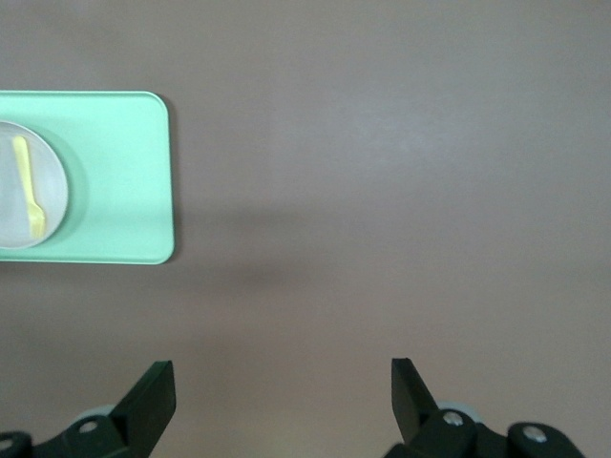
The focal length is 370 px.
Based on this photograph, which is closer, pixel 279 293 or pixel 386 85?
pixel 386 85

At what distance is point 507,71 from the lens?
52.4 centimetres

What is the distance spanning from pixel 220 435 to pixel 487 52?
0.751 meters

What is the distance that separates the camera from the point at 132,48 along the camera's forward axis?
1.786 feet

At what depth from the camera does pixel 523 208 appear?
1.821 ft

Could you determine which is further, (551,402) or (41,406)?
(41,406)

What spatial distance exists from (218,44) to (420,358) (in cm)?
58.1

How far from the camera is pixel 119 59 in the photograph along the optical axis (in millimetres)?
548

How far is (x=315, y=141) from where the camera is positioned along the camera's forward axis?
55.5cm

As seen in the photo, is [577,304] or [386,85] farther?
[577,304]

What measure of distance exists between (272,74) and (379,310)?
398 mm

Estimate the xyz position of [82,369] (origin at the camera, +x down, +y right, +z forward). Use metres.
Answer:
(0.243, -0.392, 0.637)

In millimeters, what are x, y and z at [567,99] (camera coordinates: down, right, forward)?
(-189, 374, 526)

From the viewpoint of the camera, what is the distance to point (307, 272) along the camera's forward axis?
58.9cm

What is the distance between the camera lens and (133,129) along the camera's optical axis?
0.562 metres

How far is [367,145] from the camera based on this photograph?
55.2 centimetres

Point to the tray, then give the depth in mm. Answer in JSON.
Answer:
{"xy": [115, 172], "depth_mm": 574}

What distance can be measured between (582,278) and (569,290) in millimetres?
27
